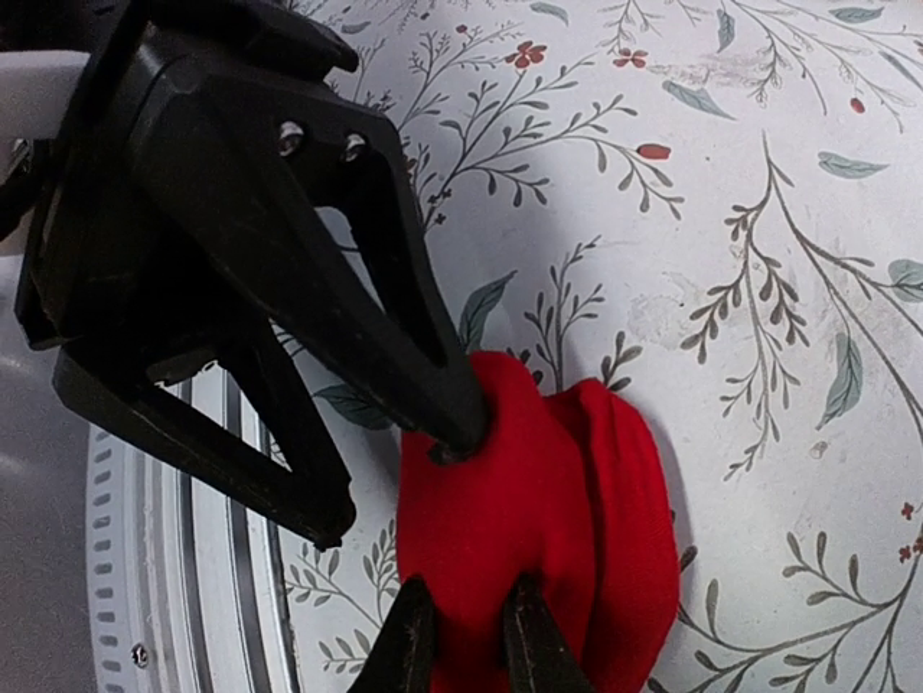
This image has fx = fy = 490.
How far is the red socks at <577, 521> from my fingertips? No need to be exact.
around 0.03 meters
